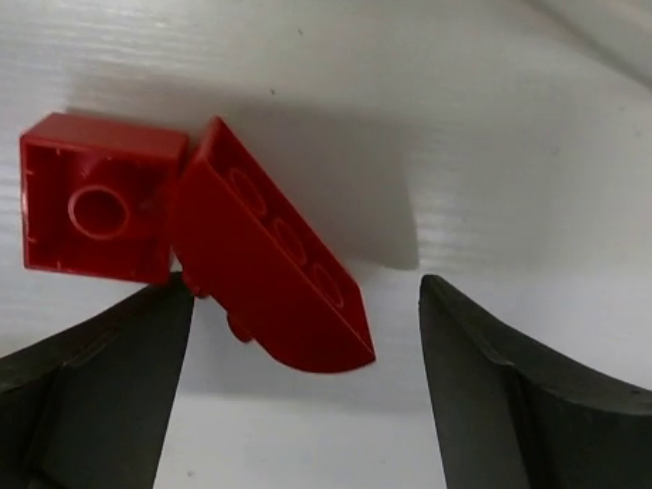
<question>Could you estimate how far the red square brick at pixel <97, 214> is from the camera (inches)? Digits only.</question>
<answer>4.7</answer>
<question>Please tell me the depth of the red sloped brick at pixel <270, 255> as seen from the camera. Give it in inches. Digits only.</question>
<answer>4.6</answer>
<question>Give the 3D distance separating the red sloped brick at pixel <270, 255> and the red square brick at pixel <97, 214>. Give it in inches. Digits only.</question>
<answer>1.5</answer>
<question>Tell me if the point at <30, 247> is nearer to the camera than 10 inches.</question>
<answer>yes</answer>
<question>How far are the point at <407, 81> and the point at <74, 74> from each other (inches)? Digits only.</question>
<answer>3.1</answer>
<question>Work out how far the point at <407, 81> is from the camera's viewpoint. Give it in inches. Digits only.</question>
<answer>5.2</answer>
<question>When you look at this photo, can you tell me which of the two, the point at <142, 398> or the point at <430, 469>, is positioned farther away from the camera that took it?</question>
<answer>point at <430, 469></answer>
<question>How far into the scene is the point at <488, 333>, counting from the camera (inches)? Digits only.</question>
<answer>4.0</answer>
